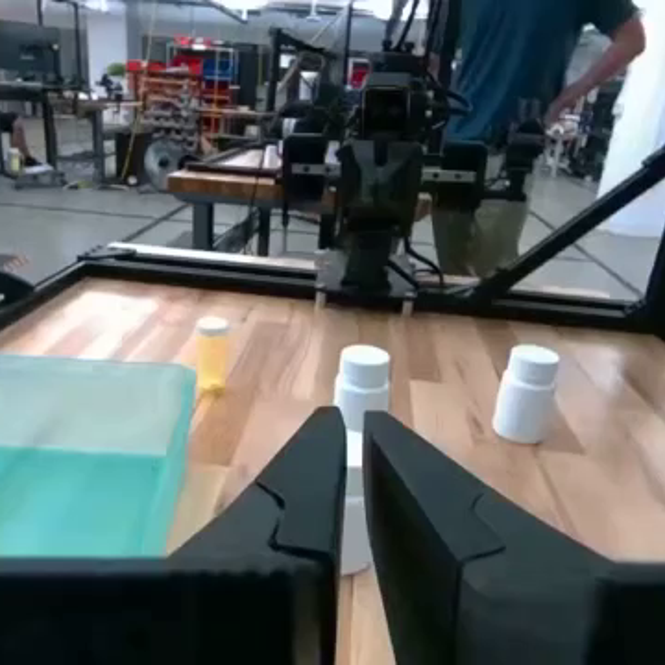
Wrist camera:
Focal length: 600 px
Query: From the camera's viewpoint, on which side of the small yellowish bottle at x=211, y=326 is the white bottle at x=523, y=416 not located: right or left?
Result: left
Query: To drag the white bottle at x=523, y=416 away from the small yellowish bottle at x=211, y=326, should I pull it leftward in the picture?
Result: no
